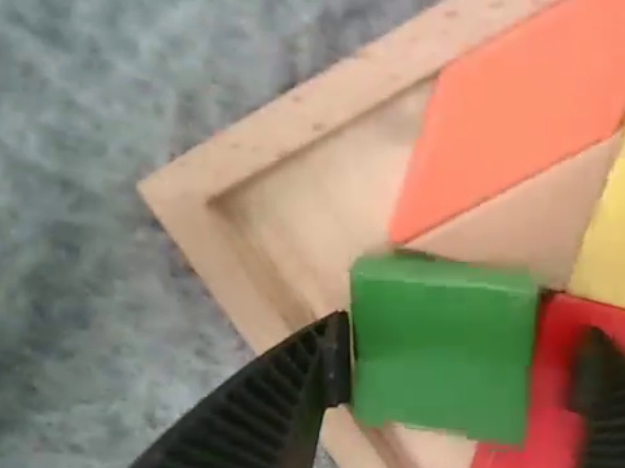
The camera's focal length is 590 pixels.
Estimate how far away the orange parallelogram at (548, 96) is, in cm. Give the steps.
Actual size ≈ 2.6 cm
Endpoints: (511, 28), (579, 150)
Size in the image = √((579 - 511)² + (150 - 28)²) = 140 px
Distance from the camera = focal length × actual size / size in the image = 590 × 2.6 / 140 = 11.0 cm
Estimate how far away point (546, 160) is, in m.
0.114
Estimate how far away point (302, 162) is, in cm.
12.3
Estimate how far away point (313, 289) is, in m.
0.132
